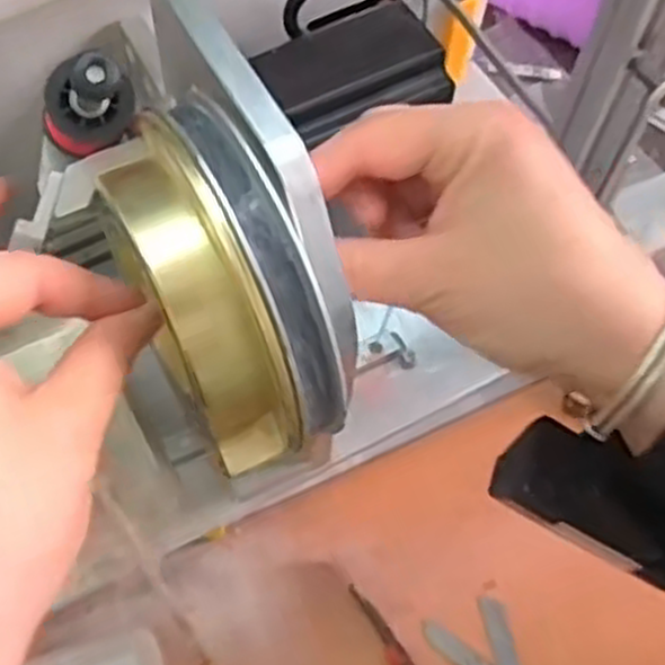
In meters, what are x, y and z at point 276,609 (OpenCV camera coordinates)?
(-0.026, 0.120, 0.396)

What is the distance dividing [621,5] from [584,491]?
0.592ft

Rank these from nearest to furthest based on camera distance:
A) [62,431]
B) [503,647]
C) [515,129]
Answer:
[62,431], [515,129], [503,647]

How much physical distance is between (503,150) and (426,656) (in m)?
0.222

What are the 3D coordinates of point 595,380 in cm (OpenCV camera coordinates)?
(7.8, 1.4, 27.9)

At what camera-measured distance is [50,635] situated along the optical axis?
383 millimetres

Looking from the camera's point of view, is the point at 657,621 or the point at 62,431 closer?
the point at 62,431

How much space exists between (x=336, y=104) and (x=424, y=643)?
0.237 metres

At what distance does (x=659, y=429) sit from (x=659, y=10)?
164 millimetres

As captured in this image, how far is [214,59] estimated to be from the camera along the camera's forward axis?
0.865 ft

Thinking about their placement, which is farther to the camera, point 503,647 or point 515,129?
point 503,647

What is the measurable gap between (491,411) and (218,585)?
152 mm

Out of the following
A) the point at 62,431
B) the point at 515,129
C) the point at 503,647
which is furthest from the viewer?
the point at 503,647

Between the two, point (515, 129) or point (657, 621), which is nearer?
point (515, 129)

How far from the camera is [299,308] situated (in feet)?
0.832

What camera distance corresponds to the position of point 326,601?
0.395m

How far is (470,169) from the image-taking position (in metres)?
0.276

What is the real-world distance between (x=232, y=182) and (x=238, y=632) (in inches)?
8.80

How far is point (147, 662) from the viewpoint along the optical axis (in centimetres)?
37.4

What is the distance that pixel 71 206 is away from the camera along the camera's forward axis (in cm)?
27.9

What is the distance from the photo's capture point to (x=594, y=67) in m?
0.369

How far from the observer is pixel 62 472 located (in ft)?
0.746

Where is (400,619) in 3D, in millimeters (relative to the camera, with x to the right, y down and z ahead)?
(28, 123, 396)
